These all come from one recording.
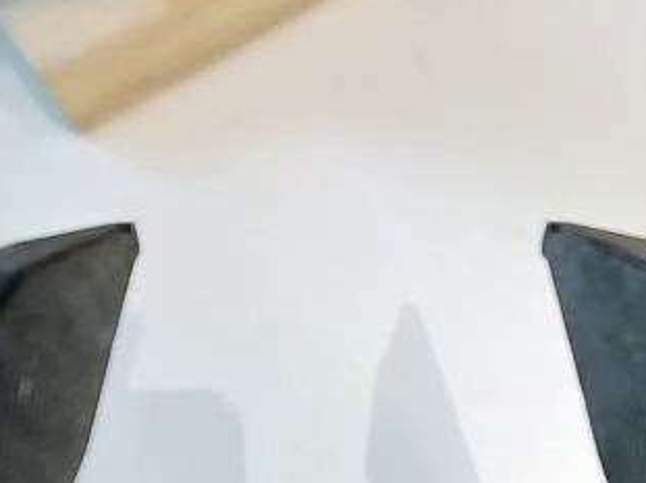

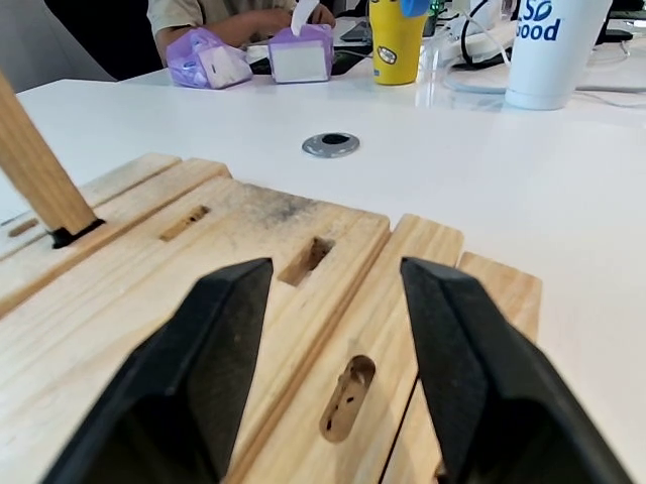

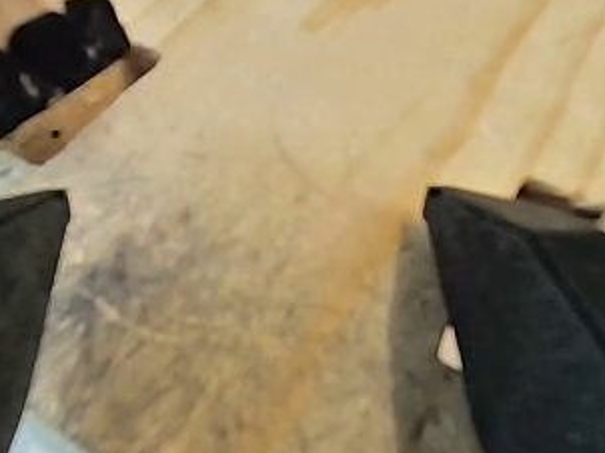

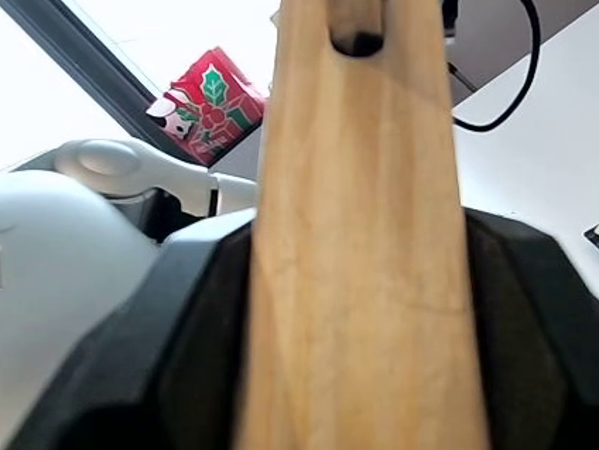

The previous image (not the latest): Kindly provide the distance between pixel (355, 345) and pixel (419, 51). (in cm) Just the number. 6.9
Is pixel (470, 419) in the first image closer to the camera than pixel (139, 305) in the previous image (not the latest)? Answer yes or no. No.
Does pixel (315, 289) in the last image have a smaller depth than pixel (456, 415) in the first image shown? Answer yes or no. Yes.
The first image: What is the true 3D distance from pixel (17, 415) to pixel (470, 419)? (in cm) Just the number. 9.2
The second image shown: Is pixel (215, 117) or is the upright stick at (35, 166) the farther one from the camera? pixel (215, 117)
